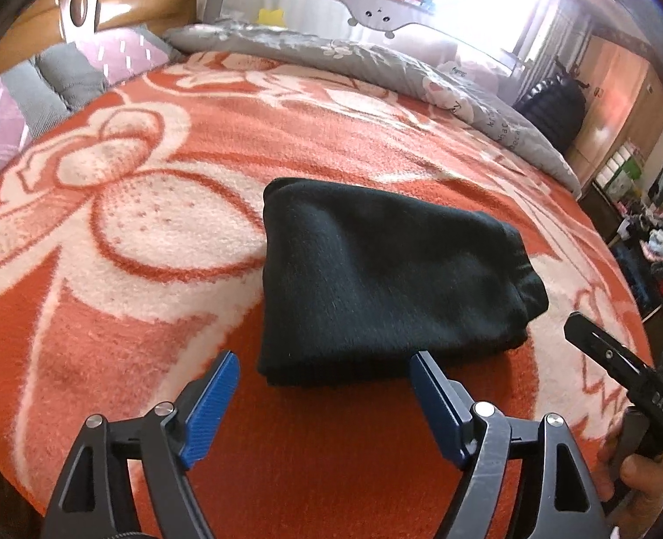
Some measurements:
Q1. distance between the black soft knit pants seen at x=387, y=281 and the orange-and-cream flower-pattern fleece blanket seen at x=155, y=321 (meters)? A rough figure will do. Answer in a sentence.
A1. In the real scene, the black soft knit pants seen at x=387, y=281 and the orange-and-cream flower-pattern fleece blanket seen at x=155, y=321 are separated by 0.17 meters, point to point.

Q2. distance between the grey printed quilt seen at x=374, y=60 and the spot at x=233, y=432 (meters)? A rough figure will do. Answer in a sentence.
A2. In the real scene, the grey printed quilt seen at x=374, y=60 and the spot at x=233, y=432 are separated by 1.01 meters, point to point.

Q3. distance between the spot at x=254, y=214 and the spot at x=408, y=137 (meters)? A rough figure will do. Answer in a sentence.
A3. In the real scene, the spot at x=254, y=214 and the spot at x=408, y=137 are separated by 0.42 meters, point to point.

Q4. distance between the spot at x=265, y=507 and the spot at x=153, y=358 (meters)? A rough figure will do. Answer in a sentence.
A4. In the real scene, the spot at x=265, y=507 and the spot at x=153, y=358 are separated by 0.12 meters, point to point.

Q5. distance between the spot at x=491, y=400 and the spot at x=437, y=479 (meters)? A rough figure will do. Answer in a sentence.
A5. In the real scene, the spot at x=491, y=400 and the spot at x=437, y=479 are separated by 0.08 meters, point to point.

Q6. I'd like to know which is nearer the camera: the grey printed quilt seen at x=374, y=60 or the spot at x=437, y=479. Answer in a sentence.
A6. Measured from the camera, the closer of the grey printed quilt seen at x=374, y=60 and the spot at x=437, y=479 is the spot at x=437, y=479.

